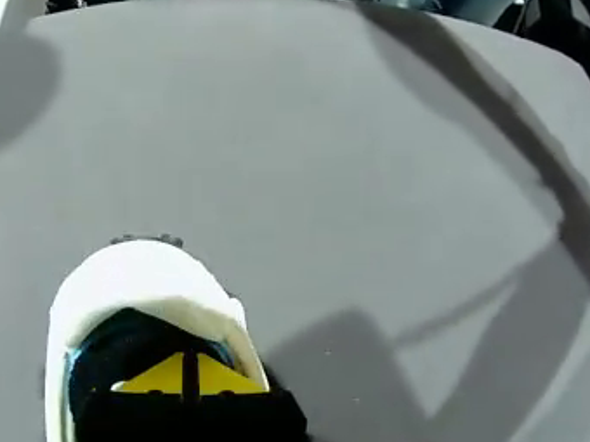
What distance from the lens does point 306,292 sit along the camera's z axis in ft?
0.71

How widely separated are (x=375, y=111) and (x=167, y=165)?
168mm

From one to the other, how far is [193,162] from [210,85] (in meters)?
0.07

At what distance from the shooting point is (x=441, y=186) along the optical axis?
27.6 cm

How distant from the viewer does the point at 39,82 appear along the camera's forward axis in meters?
0.21

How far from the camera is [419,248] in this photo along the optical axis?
9.82 inches

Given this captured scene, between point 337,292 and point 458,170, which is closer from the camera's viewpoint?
point 337,292

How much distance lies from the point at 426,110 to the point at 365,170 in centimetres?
10.2

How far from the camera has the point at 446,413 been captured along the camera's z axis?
0.707ft

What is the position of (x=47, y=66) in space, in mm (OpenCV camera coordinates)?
(-182, -122, 216)

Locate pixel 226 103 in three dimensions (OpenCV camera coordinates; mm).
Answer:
(-46, -83, 245)

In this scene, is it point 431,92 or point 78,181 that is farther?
point 431,92

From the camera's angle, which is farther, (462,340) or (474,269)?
(474,269)

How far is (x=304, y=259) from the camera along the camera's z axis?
0.728ft

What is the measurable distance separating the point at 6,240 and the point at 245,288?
150mm

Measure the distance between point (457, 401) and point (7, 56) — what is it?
436mm

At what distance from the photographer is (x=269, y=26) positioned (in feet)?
0.94

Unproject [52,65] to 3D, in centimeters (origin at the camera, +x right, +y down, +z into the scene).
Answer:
(-17.8, -12.4, 21.8)

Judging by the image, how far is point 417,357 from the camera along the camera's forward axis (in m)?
0.22

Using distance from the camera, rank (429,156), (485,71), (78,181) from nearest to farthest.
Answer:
(78,181) < (429,156) < (485,71)

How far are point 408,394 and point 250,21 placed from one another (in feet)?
1.02

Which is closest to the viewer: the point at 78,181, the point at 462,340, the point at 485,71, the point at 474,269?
the point at 78,181

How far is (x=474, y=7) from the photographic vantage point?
0.78 meters
